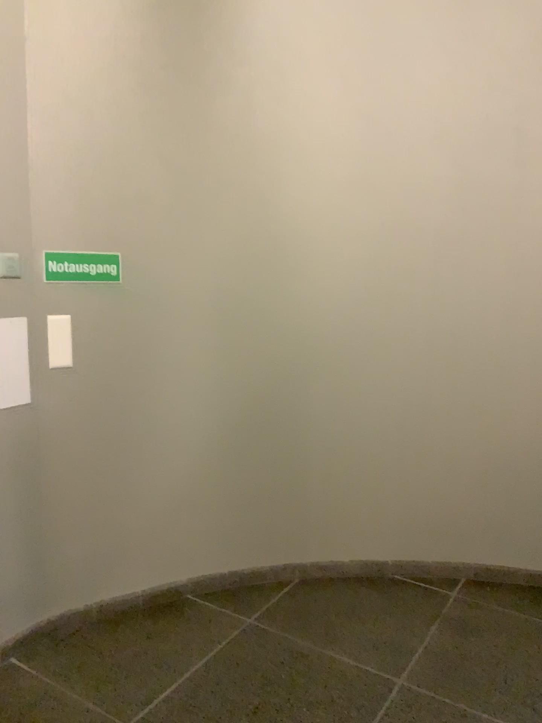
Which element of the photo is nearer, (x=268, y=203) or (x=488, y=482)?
(x=268, y=203)

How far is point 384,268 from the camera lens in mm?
2803

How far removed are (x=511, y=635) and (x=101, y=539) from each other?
5.80 ft

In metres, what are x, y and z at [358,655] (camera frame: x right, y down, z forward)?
(0.35, 1.18, 2.36)

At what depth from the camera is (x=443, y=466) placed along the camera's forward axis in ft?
9.66

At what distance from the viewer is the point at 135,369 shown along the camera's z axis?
2.54 m

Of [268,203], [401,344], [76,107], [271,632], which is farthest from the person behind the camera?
[401,344]

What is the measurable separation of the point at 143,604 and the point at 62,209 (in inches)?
67.2

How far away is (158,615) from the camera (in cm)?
258

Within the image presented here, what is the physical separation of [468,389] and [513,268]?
60 cm

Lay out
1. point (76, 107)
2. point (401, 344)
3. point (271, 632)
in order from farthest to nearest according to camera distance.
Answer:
point (401, 344) > point (271, 632) > point (76, 107)

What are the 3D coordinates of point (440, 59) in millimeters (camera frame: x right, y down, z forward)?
(755, -1302, 2662)

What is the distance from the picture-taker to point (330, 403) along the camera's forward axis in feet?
9.41

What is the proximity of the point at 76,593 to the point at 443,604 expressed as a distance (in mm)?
1612

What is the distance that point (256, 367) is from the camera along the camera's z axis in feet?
9.07

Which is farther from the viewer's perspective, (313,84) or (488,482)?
(488,482)

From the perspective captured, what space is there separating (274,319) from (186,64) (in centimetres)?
112

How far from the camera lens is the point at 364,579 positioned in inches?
114

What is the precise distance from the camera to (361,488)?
2955 millimetres

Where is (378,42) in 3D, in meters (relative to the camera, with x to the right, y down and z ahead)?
(0.48, -1.37, 2.64)

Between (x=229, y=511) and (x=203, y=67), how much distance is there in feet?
6.40

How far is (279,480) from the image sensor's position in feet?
9.44

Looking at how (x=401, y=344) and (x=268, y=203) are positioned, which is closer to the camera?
(x=268, y=203)
